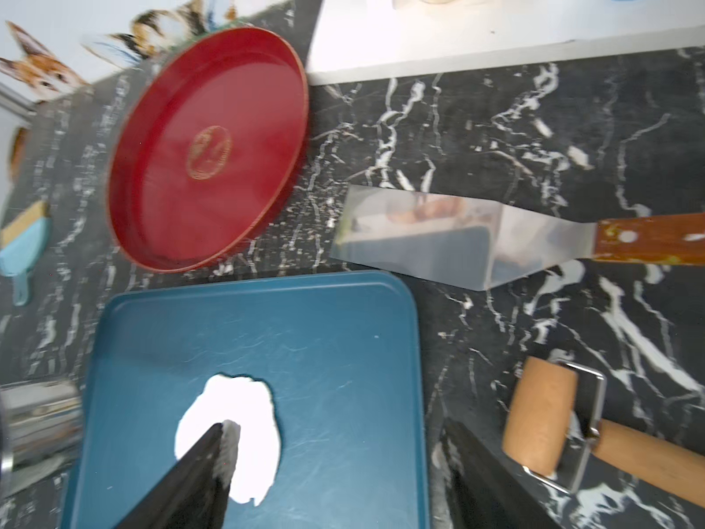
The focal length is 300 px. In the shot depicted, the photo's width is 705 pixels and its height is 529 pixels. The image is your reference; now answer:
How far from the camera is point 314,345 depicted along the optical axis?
0.867 ft

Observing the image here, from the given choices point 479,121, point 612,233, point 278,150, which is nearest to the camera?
point 612,233

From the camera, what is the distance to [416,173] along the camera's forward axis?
0.281 metres

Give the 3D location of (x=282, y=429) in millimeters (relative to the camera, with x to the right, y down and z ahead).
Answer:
(-62, 134, 254)

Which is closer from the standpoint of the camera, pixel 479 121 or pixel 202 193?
pixel 479 121

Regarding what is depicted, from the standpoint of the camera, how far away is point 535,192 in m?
0.245

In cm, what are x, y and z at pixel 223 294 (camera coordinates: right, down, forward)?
(-14.0, 3.0, 31.2)

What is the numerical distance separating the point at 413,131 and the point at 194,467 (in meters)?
0.295

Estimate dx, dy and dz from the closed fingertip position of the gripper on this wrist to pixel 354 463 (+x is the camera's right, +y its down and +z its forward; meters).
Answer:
(0.006, 0.093, 0.135)

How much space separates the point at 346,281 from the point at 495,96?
0.205 metres

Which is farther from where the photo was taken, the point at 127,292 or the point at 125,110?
the point at 125,110

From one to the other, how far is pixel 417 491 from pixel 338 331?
0.403ft

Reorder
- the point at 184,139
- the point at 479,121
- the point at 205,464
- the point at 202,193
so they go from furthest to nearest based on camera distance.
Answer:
1. the point at 184,139
2. the point at 202,193
3. the point at 479,121
4. the point at 205,464

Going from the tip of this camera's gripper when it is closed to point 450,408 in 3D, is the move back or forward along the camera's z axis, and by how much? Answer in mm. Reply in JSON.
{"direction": "forward", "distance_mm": 129}

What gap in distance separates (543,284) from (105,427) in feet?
1.496

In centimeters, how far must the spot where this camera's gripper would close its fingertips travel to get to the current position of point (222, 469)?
3.5

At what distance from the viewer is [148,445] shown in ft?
0.961

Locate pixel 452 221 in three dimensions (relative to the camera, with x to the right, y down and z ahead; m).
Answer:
(0.084, -0.034, 0.257)

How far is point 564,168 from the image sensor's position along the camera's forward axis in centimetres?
24.2

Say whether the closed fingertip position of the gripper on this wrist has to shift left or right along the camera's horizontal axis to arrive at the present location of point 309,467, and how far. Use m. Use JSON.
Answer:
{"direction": "left", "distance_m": 0.031}

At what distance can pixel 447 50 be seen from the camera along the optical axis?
0.287 metres

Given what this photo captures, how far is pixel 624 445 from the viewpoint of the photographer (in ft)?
0.572

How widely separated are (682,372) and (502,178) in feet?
0.532

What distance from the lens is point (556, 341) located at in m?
0.215

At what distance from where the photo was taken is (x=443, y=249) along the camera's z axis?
10.01 inches

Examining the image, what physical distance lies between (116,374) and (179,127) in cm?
31.5
